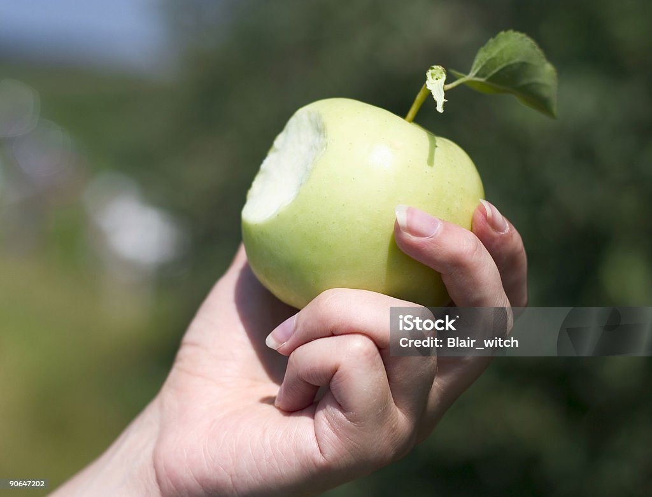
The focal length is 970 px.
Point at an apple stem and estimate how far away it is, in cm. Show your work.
Pixel: (425, 95)
Opposite edges: (405, 117), (467, 76)
Apparent size = √((467 - 405)² + (117 - 76)²) = 74 px
Actual size ≈ 2.4 cm
Distance = focal length × actual size / apparent size = 970 × 2.4 / 74 = 31.5 cm
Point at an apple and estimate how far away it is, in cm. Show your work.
Pixel: (370, 178)
Opposite edges: (255, 272), (542, 53)
Apparent size = √((542 - 255)² + (272 - 53)²) = 361 px
Actual size ≈ 11.1 cm
Distance = focal length × actual size / apparent size = 970 × 11.1 / 361 = 29.8 cm
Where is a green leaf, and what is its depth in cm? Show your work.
Pixel: (514, 71)
Opposite edges: (475, 55), (556, 89)
Apparent size = √((556 - 475)² + (89 - 55)²) = 88 px
Actual size ≈ 2.8 cm
Distance = focal length × actual size / apparent size = 970 × 2.8 / 88 = 30.9 cm
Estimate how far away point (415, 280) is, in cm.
29.9
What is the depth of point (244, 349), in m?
0.353
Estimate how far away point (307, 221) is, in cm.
29.4
